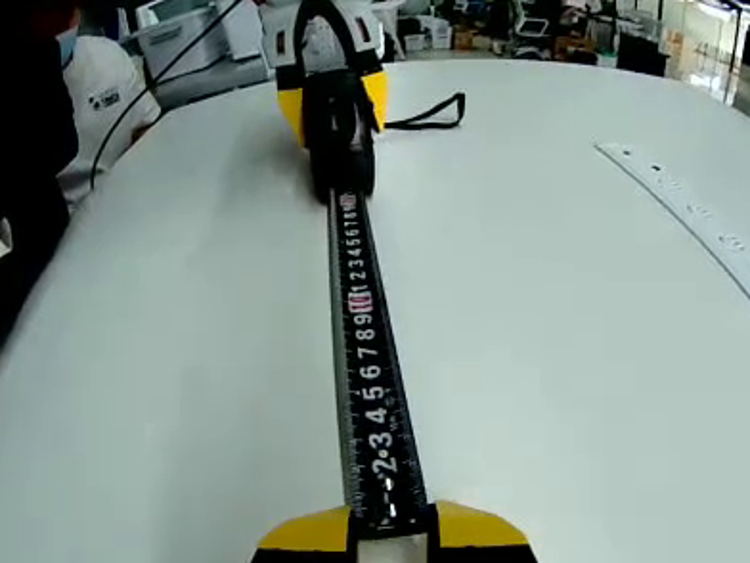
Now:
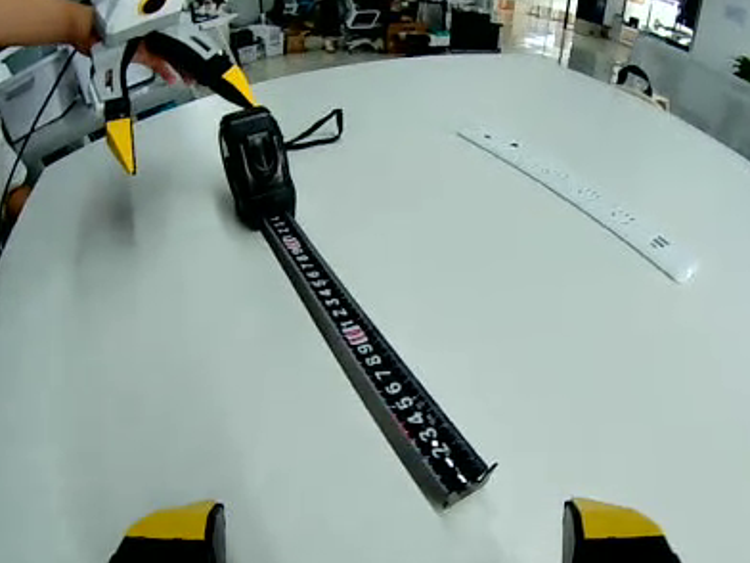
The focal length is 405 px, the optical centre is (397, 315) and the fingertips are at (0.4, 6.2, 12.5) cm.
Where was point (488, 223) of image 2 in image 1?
[602, 252]
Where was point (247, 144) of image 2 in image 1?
[324, 102]
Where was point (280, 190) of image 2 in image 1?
[355, 160]
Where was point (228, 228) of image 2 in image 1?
[301, 199]
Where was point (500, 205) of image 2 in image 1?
[622, 235]
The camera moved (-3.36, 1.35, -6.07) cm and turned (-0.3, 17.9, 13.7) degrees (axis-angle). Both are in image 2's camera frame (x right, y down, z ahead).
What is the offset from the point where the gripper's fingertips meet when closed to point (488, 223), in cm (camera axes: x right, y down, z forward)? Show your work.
Match in image 1: (602, 252)
Lens distortion: too large to triangulate
Depth by eye ≈ 30.9 cm
Right of the camera ≈ 7.3 cm
Down from the camera ≈ -7.3 cm
From the fingertips = (right, down, depth) - fingertips = (7.3, -7.3, 30.9) - (0.4, 6.2, 12.5) = (6.9, -13.5, 18.4) cm
Would the fingertips close on that exact spot? no
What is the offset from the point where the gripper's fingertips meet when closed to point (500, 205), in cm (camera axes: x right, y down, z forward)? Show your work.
Match in image 1: (622, 235)
Lens distortion: too large to triangulate
Depth by eye ≈ 32.7 cm
Right of the camera ≈ 8.7 cm
Down from the camera ≈ -9.3 cm
From the fingertips = (right, down, depth) - fingertips = (8.7, -9.3, 32.7) - (0.4, 6.2, 12.5) = (8.3, -15.5, 20.2) cm
Would the fingertips close on that exact spot? no
